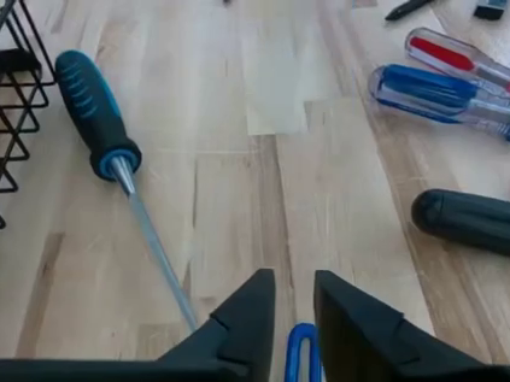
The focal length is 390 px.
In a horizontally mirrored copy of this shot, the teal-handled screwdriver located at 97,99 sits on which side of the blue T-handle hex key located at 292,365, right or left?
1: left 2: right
2
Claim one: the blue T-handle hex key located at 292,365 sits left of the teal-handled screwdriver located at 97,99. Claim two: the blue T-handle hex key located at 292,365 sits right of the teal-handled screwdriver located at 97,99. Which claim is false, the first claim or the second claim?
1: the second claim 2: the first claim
2
